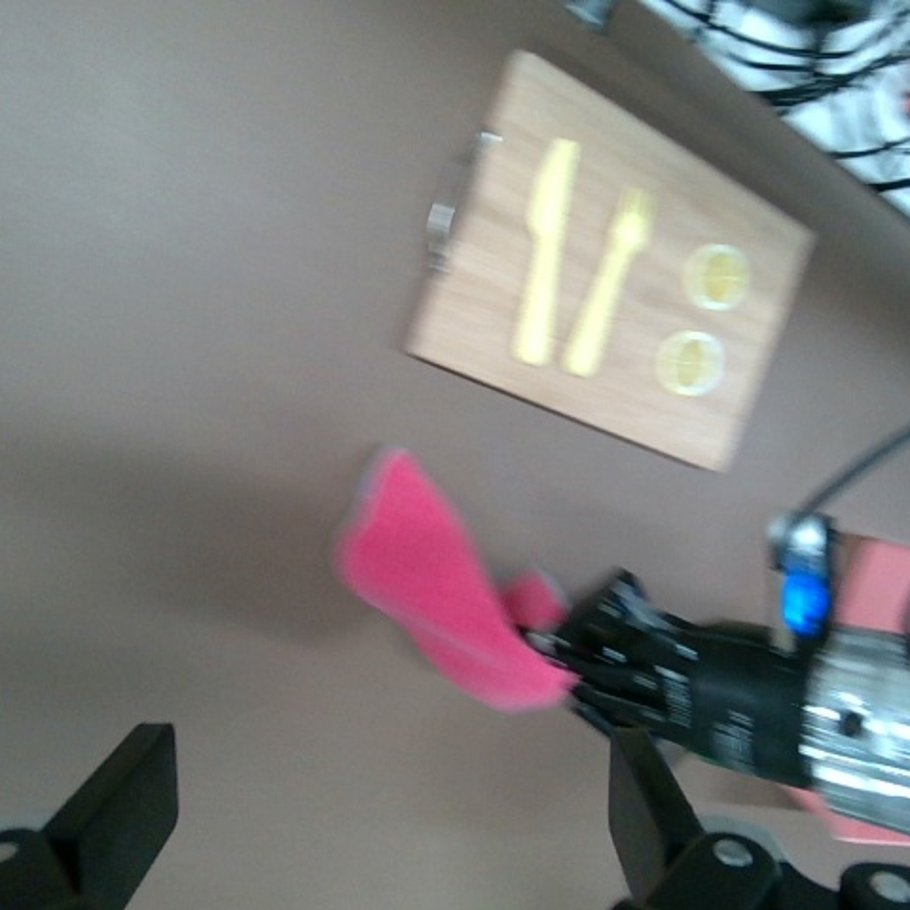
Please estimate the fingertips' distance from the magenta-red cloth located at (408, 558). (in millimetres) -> approx. 413 mm
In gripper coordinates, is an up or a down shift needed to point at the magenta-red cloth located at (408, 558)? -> down
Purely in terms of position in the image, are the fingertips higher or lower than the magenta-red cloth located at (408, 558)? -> lower
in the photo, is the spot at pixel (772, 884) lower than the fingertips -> yes
